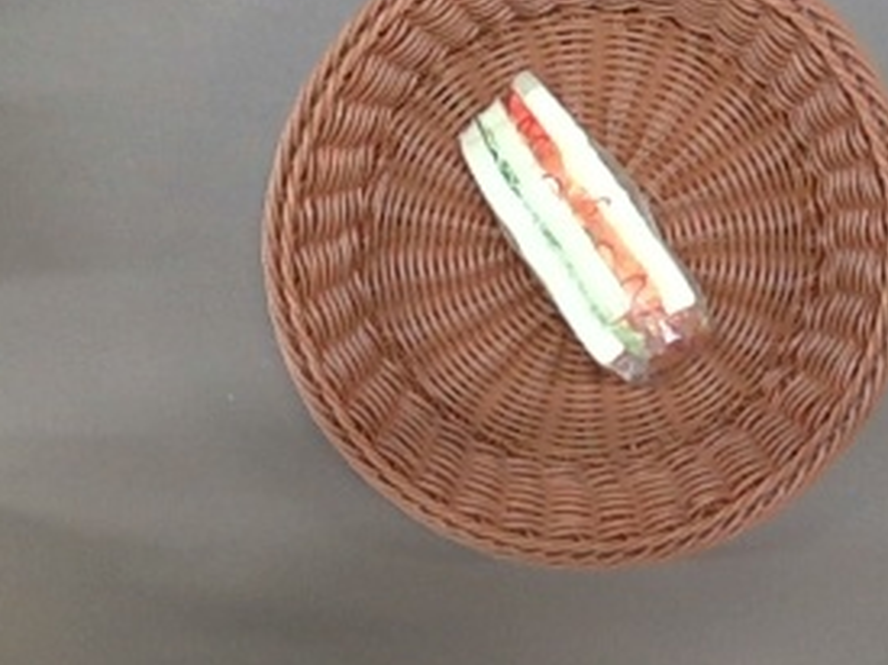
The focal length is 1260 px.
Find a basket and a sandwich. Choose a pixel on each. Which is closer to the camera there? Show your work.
Basket: at (389, 363), depth ≈ 60.8 cm
Sandwich: at (579, 230), depth ≈ 51.5 cm
Compare the depths: 51.5 < 60.8
Closer to the camera: sandwich
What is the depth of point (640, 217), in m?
0.51
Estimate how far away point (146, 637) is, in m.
0.66
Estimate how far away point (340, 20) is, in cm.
58.9
